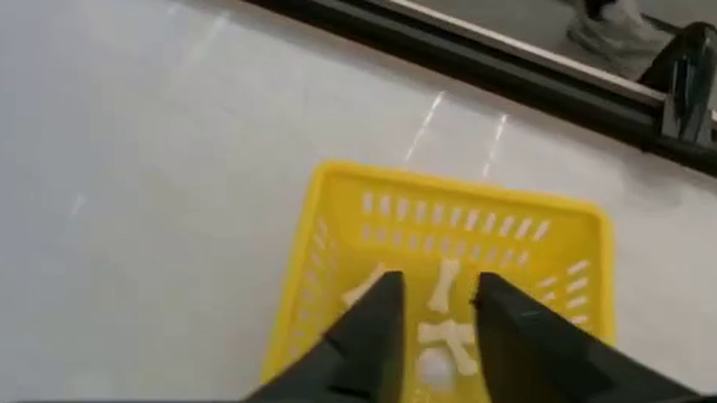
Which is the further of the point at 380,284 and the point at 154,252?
the point at 154,252

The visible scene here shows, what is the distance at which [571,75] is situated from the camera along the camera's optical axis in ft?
0.856

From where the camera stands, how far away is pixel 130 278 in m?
0.235

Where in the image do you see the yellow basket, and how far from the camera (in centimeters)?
(319, 257), 19.3 centimeters

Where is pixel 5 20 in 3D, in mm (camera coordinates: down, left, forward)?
(-101, 196, 297)

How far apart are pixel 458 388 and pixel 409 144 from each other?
124 millimetres

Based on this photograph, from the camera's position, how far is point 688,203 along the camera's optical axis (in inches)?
9.62

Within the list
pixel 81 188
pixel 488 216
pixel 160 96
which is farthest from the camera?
pixel 160 96

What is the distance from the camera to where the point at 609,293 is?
16.9 cm

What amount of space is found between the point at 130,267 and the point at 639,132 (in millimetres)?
261

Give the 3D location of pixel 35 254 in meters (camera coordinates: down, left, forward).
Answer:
(0.024, 0.147, 0.240)

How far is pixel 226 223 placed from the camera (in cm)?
24.5

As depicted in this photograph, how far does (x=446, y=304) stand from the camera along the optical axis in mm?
219

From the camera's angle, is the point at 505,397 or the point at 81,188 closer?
the point at 505,397

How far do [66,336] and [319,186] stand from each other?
13.5 centimetres

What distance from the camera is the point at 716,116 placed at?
0.803 ft

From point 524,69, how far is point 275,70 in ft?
0.448

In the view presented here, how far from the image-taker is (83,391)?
21.5 cm
